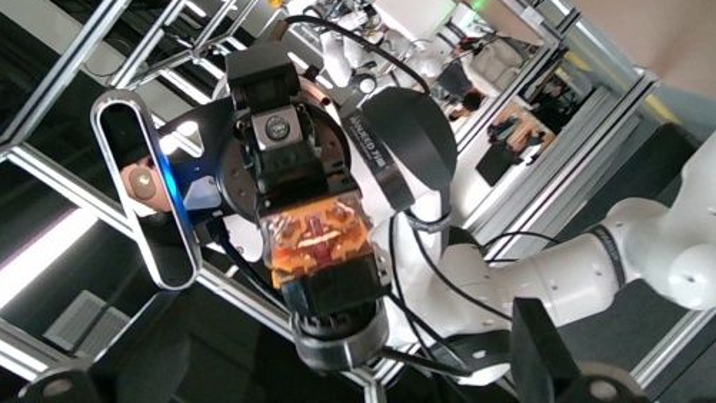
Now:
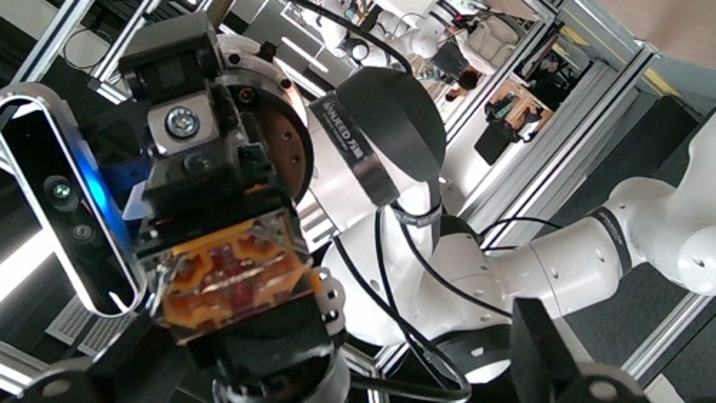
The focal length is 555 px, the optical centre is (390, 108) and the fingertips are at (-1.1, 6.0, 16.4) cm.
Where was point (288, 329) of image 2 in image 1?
[356, 278]
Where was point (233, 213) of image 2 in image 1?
[323, 192]
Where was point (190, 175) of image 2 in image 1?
[281, 166]
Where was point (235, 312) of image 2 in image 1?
[318, 262]
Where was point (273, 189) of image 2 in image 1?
[348, 177]
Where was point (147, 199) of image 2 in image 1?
[259, 180]
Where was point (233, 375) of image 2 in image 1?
[312, 309]
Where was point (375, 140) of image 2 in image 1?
[396, 152]
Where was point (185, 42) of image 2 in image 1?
[278, 68]
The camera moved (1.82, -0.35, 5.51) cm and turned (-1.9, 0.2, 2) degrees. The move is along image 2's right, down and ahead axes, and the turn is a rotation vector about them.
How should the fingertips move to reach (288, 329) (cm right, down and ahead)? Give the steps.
In image 1: (356, 278)
Lens distortion: small
With the camera's turn undone = (356, 278) rotated by (1.9, -0.2, -2) degrees = (360, 259)
Disparity in x = 360 - 288 = 72 px
Pixels from centre = 360 - 390 = -30 px
Depth = (focal length * move right - pixels from centre * move ahead) / disparity = (555 * 1.82 - (-30) * 5.51) / 72 = (1010.1 - (-165.3)) / 72 = 1175.4 / 72 = 16.3 cm
Right of the camera = (x - centre x) * depth / focal length = (288 - 390) * 16.3 / 555 = -3.0 cm
Down from the camera = (y - centre y) * depth / focal length = (329 - 108) * 16.3 / 555 = 6.5 cm
Offset = (right, down, depth) - fingertips = (-3.0, 6.5, 16.3) - (-1.1, 6.0, 16.4) = (-1.9, 0.5, -0.1) cm
If I closed now, would that point be between the fingertips? yes
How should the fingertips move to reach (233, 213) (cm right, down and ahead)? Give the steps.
In image 1: (323, 192)
Lens distortion: small
With the camera's turn undone = (323, 192) rotated by (1.9, -0.2, -2) degrees = (324, 176)
Disparity in x = 324 - 233 = 91 px
Pixels from centre = 324 - 390 = -66 px
Depth = (focal length * move right - pixels from centre * move ahead) / disparity = (555 * 1.82 - (-66) * 5.51) / 91 = (1010.1 - (-363.66)) / 91 = 1373.76 / 91 = 15.1 cm
Right of the camera = (x - centre x) * depth / focal length = (233 - 390) * 15.1 / 555 = -4.3 cm
Down from the camera = (y - centre y) * depth / focal length = (213 - 108) * 15.1 / 555 = 2.9 cm
Offset = (right, down, depth) - fingertips = (-4.3, 2.9, 15.1) - (-1.1, 6.0, 16.4) = (-3.2, -3.1, -1.3) cm
If I closed now, would that point be between the fingertips? no
